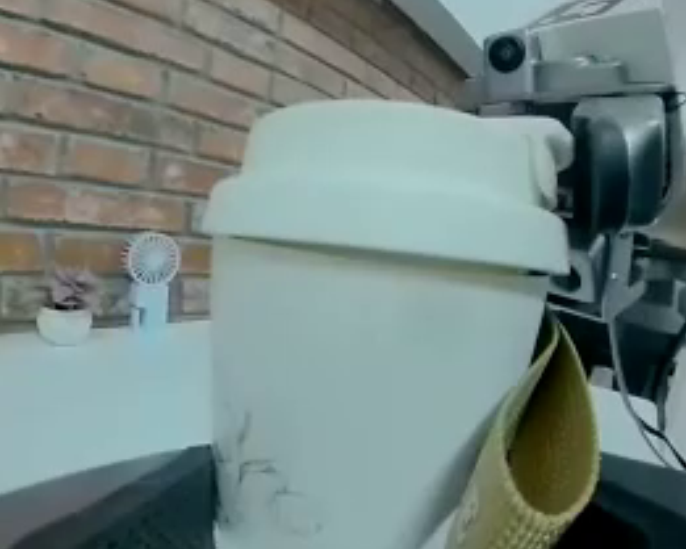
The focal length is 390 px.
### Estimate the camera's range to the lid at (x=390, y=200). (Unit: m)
0.053 m.

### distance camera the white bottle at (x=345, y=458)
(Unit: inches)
2.5 in.

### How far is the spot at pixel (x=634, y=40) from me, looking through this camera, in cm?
12.2 cm.

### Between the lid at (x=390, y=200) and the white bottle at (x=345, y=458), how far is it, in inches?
1.7 in.

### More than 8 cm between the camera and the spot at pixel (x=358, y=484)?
No.

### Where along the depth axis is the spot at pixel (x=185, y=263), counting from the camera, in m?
0.561 m.

